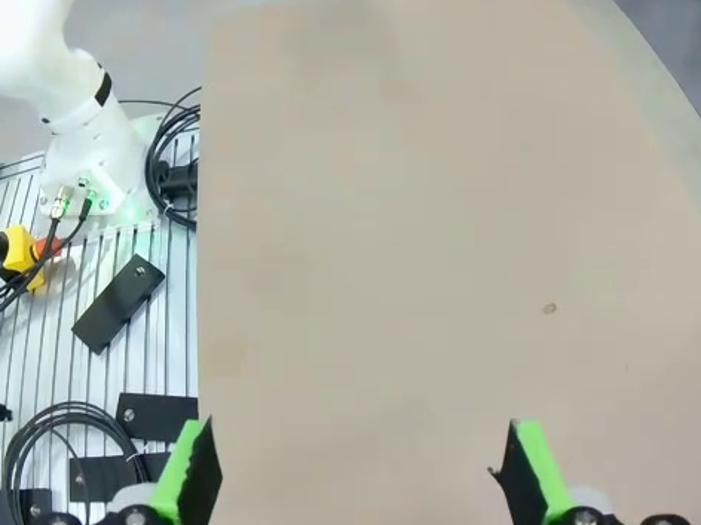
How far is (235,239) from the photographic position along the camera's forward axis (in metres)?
0.57

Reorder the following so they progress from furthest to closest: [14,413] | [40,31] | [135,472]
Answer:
[14,413] → [135,472] → [40,31]

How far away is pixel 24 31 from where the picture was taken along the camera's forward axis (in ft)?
1.54

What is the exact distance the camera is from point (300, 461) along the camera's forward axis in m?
0.45

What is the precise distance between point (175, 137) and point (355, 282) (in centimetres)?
47.2

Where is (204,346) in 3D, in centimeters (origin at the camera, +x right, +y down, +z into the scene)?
(-14.7, 8.4, 51.5)

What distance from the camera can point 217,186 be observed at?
616 mm

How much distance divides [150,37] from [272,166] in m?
2.02

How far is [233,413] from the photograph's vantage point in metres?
0.48

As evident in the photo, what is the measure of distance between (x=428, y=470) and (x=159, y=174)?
1.955 feet

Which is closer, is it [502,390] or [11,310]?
[502,390]

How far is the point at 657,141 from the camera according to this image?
603mm

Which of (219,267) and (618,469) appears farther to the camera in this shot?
(219,267)

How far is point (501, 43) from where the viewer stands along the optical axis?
71.2 cm

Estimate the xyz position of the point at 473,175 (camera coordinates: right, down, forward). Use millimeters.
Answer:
(141, -100, 593)

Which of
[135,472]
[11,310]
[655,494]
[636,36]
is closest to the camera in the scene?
[655,494]

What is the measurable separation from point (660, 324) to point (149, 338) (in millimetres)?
632

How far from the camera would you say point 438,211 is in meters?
0.57

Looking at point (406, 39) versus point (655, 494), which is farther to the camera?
point (406, 39)

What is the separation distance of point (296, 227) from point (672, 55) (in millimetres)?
2240

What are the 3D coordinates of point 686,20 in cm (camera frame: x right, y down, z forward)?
(170.6, -123.9, 210.2)

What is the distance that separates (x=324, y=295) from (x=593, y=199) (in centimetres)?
32.6

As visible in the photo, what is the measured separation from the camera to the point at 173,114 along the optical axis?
843mm
